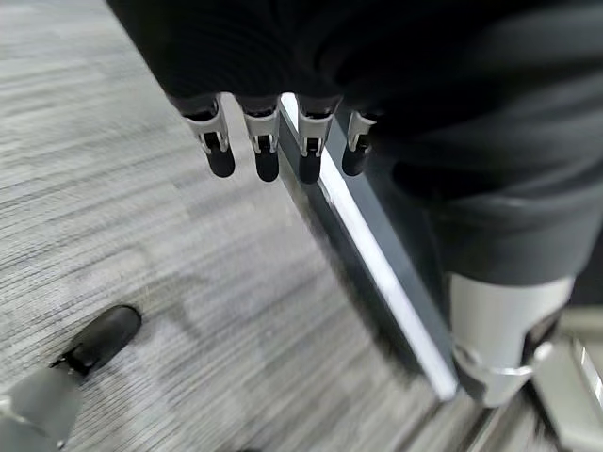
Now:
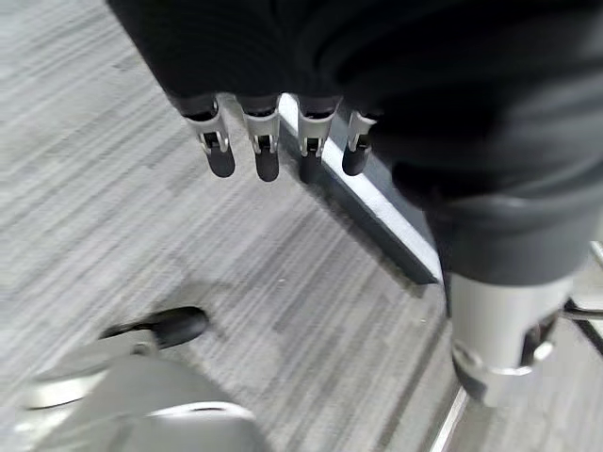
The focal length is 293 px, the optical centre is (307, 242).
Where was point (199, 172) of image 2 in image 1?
[221, 203]
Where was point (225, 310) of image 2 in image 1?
[202, 350]
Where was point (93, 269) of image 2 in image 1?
[82, 272]
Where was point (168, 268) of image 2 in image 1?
[157, 290]
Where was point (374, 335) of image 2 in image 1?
[348, 420]
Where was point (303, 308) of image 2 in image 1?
[283, 370]
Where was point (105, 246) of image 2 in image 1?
[103, 251]
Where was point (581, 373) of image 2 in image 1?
out of view
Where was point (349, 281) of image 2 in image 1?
[337, 352]
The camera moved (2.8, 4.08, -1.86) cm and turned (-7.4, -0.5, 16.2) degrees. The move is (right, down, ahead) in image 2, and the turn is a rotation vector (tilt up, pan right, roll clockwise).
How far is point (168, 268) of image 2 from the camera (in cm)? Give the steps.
Same point in image 1: (157, 290)
Lens distortion: small
Without the rotation = (157, 290) rotated by (7.4, 0.5, -16.2) degrees = (177, 290)
Parallax in y = 290 - 268 = 22 px
Pixels from centre = 290 - 242 = 48 px
Depth = (focal length * move down - pixels from centre * move ahead) / parallax = (293 * 4.08 - 48 * (-1.86)) / 22 = (1195.44 - (-89.28)) / 22 = 1284.72 / 22 = 58.4 cm
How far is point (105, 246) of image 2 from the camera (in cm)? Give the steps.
Same point in image 1: (103, 251)
Lens distortion: small
Without the rotation = (103, 251) rotated by (7.4, 0.5, -16.2) degrees = (114, 269)
Parallax in y = 269 - 246 = 23 px
Pixels from centre = 269 - 242 = 27 px
Depth = (focal length * move down - pixels from centre * move ahead) / parallax = (293 * 4.08 - 27 * (-1.86)) / 23 = (1195.44 - (-50.22)) / 23 = 1245.66 / 23 = 54.2 cm
